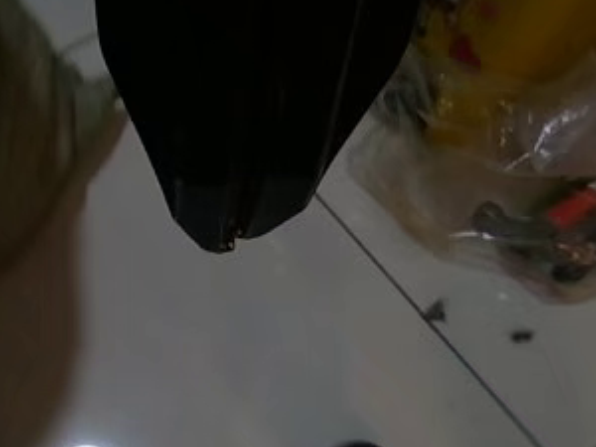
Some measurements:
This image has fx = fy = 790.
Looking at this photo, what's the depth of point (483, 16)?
approx. 63.8 cm
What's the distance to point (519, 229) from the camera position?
approx. 71.6 cm
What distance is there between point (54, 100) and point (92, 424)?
approx. 28.6 cm
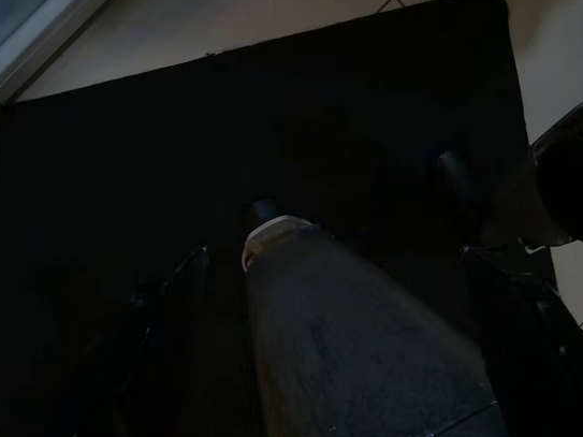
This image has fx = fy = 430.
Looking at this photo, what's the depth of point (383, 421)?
approx. 9.5 cm
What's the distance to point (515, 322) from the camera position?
approx. 8.2 cm
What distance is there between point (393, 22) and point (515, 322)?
approx. 60.8 cm
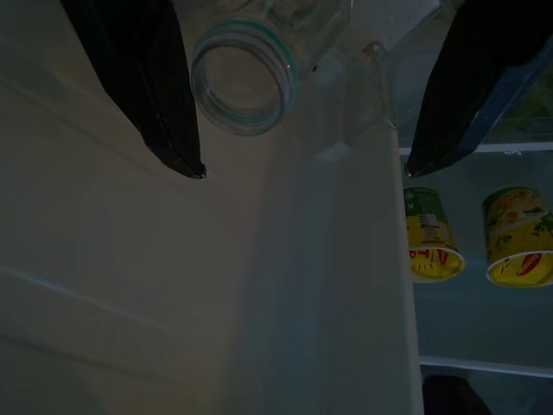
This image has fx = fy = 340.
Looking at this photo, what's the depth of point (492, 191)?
approx. 44.0 cm
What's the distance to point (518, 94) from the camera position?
approx. 6.8 cm
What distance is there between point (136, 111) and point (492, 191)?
approx. 47.9 cm
